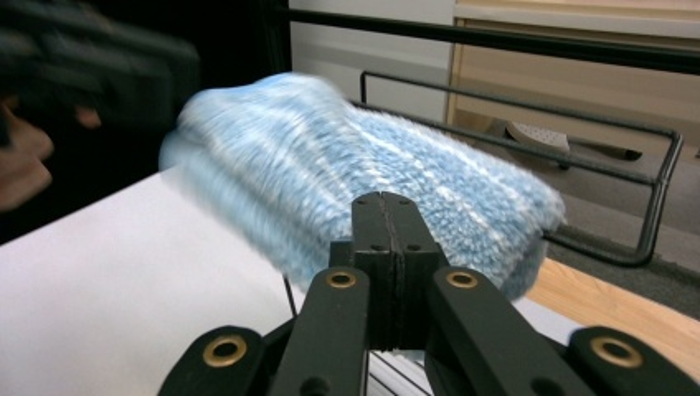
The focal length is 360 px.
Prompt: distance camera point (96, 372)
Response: 36.6 cm

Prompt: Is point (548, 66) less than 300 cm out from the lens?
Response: Yes

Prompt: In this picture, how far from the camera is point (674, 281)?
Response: 114.6 cm

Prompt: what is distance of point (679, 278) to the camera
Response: 115.6 cm

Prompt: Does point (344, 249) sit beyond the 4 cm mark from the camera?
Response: Yes

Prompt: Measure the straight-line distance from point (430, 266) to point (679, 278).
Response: 152.6 cm

